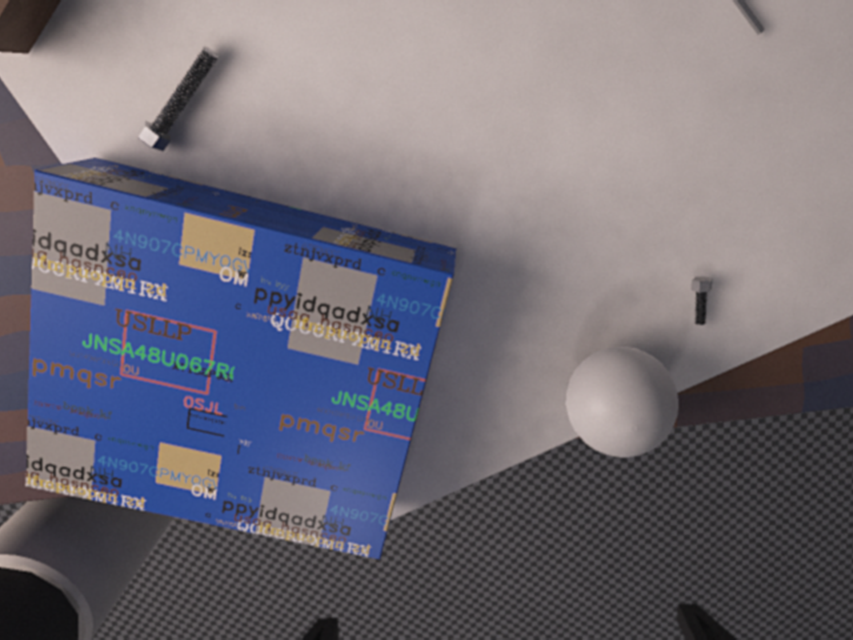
1. The box at [225, 355], left of the hand or right of it?
The side of the gripper that the box at [225, 355] is on is the left.
2. side-to-side offset of the bolt at [701, 299] from fingertips
(in centimeters)
The lateral move that lines the hand up with the bolt at [701, 299] is 12.0 centimeters to the right.
3. how far should the hand go to the side and up or down to be in front of the bolt at [176, 102]
(in centimeters)
The lateral and vertical move bringing the gripper in line with the bolt at [176, 102] is 13.9 centimeters to the left and 10.9 centimeters up.
